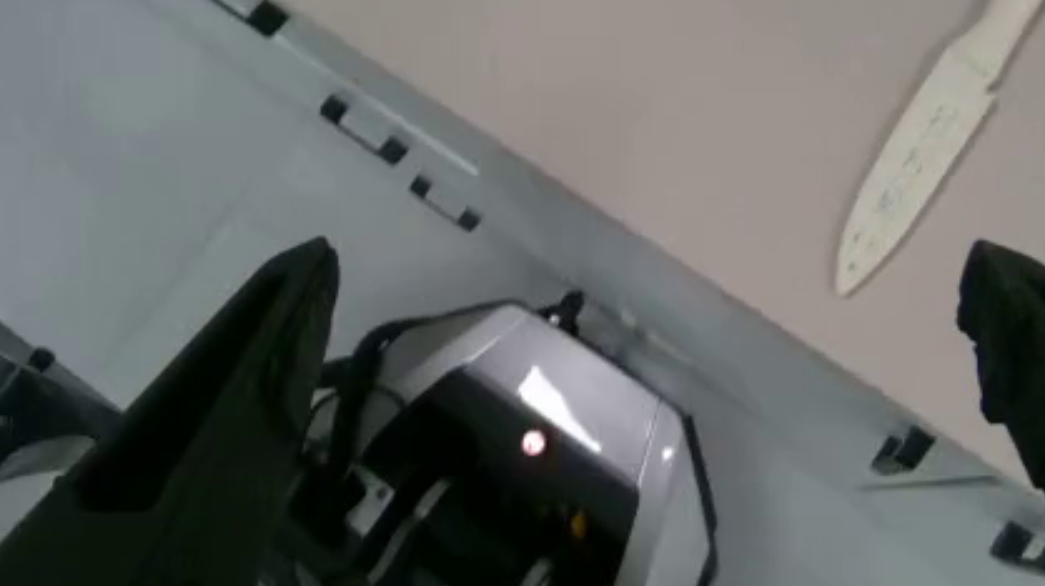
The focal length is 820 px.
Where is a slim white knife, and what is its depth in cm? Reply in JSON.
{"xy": [948, 106], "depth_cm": 31.8}
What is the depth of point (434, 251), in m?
1.212
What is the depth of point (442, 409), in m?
1.003
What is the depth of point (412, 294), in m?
1.215
